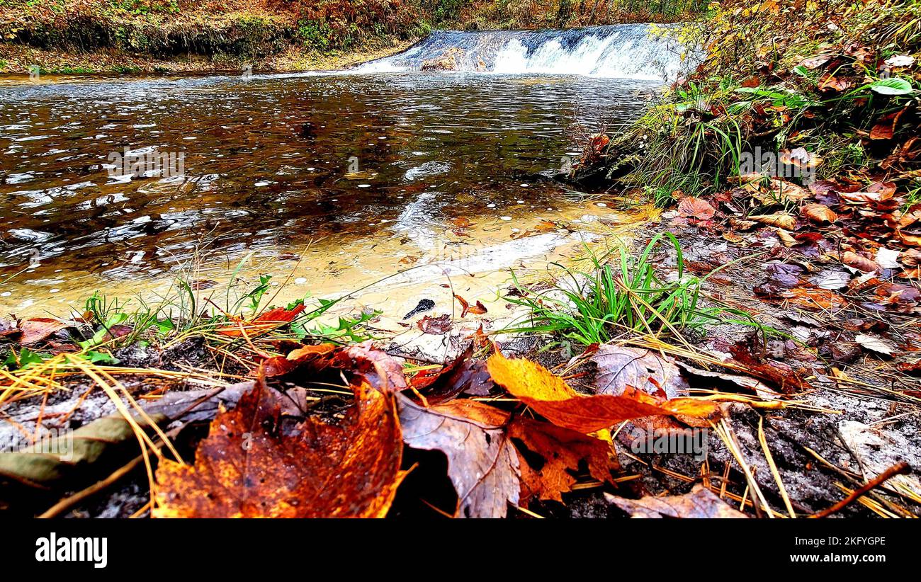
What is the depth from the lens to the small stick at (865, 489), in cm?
29.3
